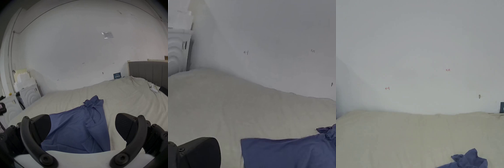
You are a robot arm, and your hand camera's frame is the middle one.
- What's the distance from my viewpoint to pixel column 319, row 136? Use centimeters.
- About 55.5 cm.
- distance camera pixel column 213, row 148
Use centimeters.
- Somewhere near 9.0 cm.
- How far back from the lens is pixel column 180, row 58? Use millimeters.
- Depth: 1138 mm.
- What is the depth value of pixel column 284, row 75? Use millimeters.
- Pixel column 284, row 75 sits about 1271 mm away.
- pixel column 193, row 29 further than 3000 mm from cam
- nope
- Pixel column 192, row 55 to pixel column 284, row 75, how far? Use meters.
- 1.057 m
